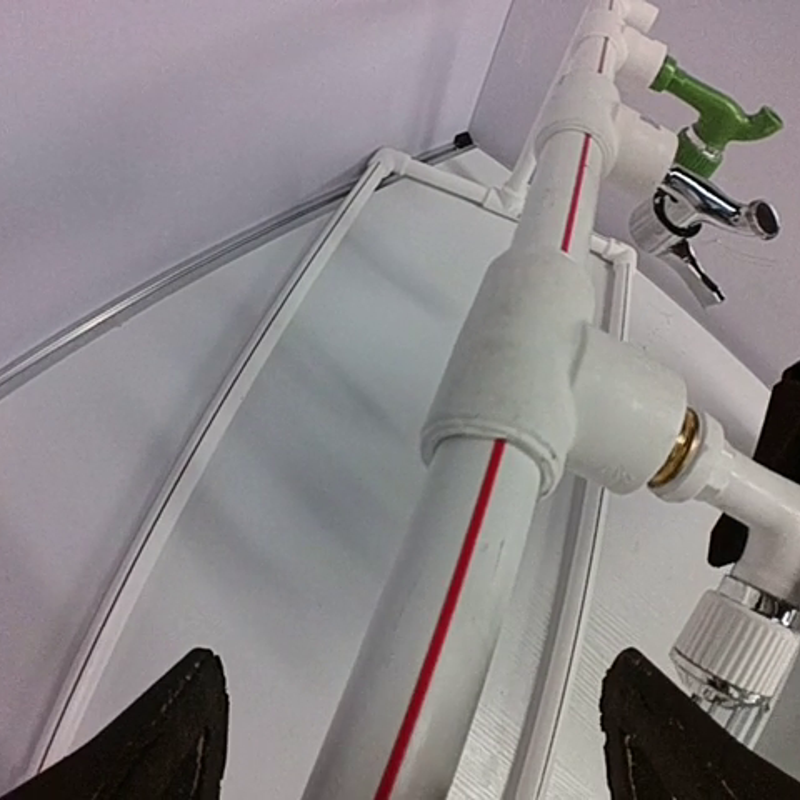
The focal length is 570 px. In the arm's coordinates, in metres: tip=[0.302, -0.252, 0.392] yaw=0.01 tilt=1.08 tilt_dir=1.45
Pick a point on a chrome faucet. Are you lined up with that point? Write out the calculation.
Chrome faucet: pixel (685, 204)
Where the gripper would land if it went straight down: (422, 678)
Error right in the image ≈ 0.133 m
Error up in the image ≈ 0.199 m
Image right, in the arm's axes = (cos(yaw), sin(yaw)) = (cos(0.01), sin(0.01)) = (1.000, 0.010)
Image up, in the arm's axes = (-sin(yaw), cos(yaw)) = (-0.010, 1.000)
Move = error right × image right + error up × image up = 0.133 × (1.000, 0.010) + 0.199 × (-0.010, 1.000) = (0.131, 0.200) m
Goal = tip + move = (0.302, -0.252) + (0.131, 0.200) = (0.433, -0.052) m
Length of the move = √(0.131² + 0.200²) = 0.239 m
Lined up (within 0.02 m)? 0.239 ≥ 0.02, so no
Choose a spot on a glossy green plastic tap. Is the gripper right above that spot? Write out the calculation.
Glossy green plastic tap: pixel (722, 124)
Where the gripper would land if it went straight down: (422, 678)
Error right in the image ≈ 0.216 m
Error up in the image ≈ 0.325 m
Image right, in the arm's axes = (cos(yaw), sin(yaw)) = (cos(0.01), sin(0.01)) = (1.000, 0.010)
Image up, in the arm's axes = (-sin(yaw), cos(yaw)) = (-0.010, 1.000)
Move = error right × image right + error up × image up = 0.216 × (1.000, 0.010) + 0.325 × (-0.010, 1.000) = (0.213, 0.327) m
Goal = tip + move = (0.302, -0.252) + (0.213, 0.327) = (0.515, 0.075) m
Length of the move = √(0.213² + 0.327²) = 0.390 m
Lined up (within 0.02 m)? 0.390 ≥ 0.02, so no
